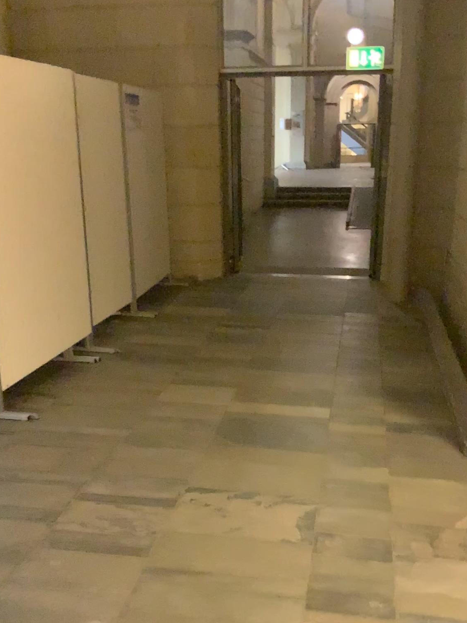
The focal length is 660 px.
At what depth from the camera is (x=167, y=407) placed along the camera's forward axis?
3786 millimetres

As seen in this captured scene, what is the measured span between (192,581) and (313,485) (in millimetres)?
834

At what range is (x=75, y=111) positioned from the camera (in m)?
4.48

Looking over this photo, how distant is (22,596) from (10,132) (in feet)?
8.24

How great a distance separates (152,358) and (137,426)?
1124 mm

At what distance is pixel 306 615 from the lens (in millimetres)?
2105

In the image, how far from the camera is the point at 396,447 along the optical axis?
129 inches

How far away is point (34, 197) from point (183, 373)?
143cm

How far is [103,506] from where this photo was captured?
109 inches

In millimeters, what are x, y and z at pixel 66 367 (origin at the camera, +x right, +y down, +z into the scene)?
(-1131, 381, 4445)

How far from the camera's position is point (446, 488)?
2.88 metres

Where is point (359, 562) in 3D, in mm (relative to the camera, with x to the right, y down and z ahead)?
(462, 920, 2370)

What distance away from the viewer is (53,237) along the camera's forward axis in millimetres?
4240

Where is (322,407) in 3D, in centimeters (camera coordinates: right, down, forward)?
(51, 56, 376)

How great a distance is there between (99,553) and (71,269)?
2.49 meters

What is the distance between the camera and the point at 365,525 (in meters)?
2.61

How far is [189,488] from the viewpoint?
2908mm
